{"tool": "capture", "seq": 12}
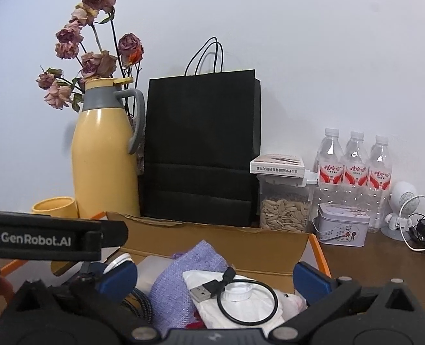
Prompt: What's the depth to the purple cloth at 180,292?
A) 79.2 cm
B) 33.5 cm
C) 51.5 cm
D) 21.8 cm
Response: D

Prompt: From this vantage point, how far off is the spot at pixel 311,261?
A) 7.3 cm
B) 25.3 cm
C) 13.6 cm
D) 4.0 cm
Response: B

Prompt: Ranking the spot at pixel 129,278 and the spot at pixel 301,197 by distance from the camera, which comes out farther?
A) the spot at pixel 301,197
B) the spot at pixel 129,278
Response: A

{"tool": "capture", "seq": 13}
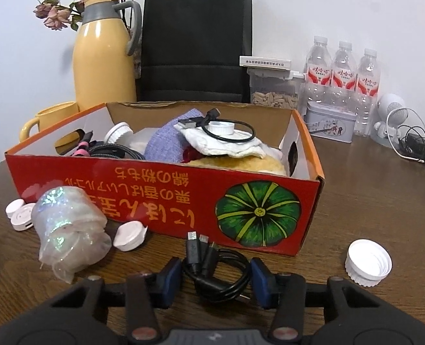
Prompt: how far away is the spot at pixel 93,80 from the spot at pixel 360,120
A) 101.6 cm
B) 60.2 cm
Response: B

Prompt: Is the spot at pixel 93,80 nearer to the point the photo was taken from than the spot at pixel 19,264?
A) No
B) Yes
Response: A

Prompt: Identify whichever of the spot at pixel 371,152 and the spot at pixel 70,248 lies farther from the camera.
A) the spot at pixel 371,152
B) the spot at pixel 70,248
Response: A

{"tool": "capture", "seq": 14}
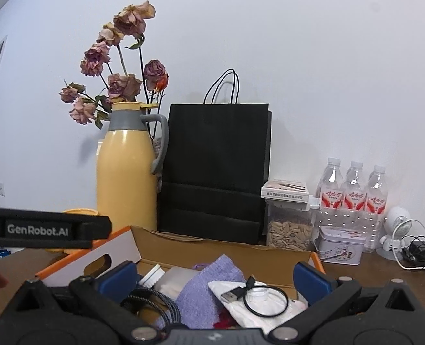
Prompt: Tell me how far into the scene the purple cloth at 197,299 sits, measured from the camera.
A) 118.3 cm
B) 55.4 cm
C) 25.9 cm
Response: C

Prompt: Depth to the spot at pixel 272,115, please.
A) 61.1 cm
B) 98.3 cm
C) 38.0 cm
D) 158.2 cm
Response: A

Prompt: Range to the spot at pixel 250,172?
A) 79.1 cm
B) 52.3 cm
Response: B

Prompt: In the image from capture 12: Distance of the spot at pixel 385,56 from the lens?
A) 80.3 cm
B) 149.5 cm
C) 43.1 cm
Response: C

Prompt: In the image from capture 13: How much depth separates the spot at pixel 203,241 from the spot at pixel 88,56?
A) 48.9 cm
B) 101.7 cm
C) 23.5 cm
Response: C

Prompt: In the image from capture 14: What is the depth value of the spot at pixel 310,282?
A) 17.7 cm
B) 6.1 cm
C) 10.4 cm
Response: C

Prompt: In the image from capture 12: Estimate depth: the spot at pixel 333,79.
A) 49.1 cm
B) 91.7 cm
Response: A

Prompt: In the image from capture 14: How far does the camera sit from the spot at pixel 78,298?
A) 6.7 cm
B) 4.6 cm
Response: A

